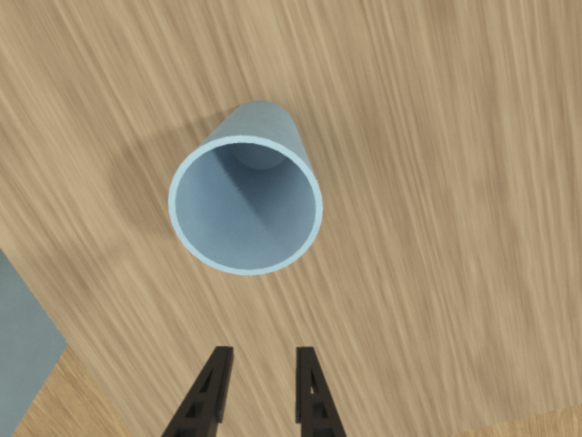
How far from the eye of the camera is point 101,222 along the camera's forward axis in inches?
13.58

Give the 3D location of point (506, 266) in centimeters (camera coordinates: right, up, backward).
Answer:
(16.4, -3.6, -36.0)

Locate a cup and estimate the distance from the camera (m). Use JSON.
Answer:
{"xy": [247, 194], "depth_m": 0.291}

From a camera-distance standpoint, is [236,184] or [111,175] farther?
[111,175]

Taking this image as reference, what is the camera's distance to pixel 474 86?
0.301 metres

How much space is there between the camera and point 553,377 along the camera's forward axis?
410 millimetres

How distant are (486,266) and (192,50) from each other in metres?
0.259

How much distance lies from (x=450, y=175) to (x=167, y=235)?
0.672ft

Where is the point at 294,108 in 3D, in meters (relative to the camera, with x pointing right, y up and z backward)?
(0.002, 0.070, -0.308)

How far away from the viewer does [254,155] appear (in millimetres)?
318

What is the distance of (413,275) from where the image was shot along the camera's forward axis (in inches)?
14.33

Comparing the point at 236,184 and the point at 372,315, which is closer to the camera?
the point at 236,184

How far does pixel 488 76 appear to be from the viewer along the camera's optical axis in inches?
11.74

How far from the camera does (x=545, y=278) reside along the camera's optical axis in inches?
14.36

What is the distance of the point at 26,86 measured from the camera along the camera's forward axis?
0.303 m

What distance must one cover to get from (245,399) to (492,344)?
0.216 meters

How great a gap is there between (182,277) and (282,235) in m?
0.147
